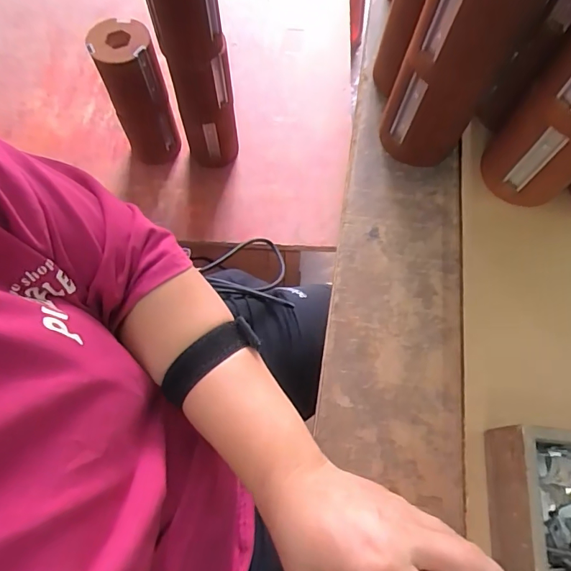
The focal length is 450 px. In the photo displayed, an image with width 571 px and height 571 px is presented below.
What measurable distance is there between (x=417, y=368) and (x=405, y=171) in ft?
0.670

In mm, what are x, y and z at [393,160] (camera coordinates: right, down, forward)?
(112, -130, 469)

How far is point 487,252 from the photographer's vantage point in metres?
0.435

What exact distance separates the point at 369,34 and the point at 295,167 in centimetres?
26.4

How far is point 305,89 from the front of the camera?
81.4cm

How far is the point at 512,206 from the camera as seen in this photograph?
44.3 cm

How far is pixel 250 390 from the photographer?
287 mm

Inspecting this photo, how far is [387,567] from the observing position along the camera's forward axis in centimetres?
22.6

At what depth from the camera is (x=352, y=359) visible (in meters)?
0.396

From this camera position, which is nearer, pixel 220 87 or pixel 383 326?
pixel 383 326

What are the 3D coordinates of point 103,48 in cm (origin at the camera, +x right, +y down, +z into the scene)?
(-23.0, -29.8, 57.2)

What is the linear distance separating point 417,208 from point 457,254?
0.060 m

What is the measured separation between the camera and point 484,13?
0.325 meters

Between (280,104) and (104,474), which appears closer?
(104,474)

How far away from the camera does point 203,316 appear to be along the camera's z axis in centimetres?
30.6

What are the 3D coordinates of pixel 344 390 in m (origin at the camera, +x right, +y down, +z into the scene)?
(0.050, 0.089, 0.386)

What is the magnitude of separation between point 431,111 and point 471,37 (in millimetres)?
72

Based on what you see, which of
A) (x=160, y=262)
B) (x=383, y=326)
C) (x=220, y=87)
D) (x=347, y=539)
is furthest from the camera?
(x=220, y=87)

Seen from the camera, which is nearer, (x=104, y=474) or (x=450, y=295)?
(x=104, y=474)

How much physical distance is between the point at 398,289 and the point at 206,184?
418 millimetres

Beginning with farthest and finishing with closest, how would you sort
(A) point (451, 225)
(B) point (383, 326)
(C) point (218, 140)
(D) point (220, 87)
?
(C) point (218, 140), (D) point (220, 87), (A) point (451, 225), (B) point (383, 326)

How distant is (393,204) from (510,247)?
11.8cm

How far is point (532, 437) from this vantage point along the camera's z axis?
0.300 meters
